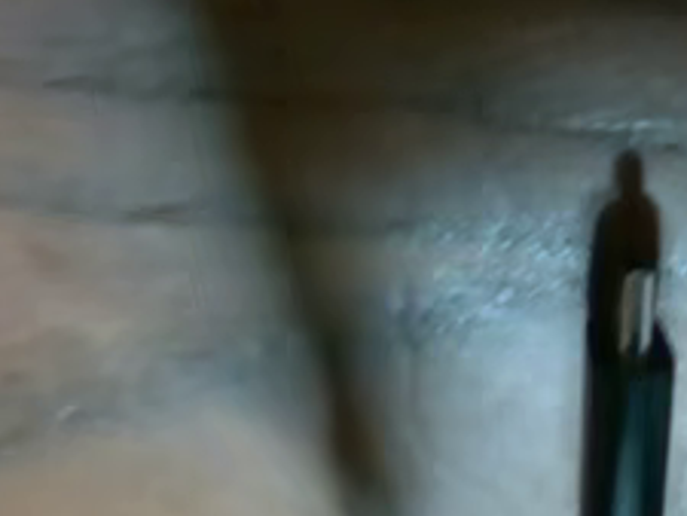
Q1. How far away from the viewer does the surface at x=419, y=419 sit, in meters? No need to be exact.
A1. 0.09 meters.

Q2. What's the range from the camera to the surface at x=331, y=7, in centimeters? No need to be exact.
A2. 7 centimeters.

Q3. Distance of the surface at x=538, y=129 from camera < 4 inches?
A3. Yes.

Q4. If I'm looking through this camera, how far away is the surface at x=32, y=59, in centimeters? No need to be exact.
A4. 8 centimeters.

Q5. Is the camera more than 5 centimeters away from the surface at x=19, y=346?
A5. Yes.

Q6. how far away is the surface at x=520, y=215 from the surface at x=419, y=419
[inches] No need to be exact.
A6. 1 inch.

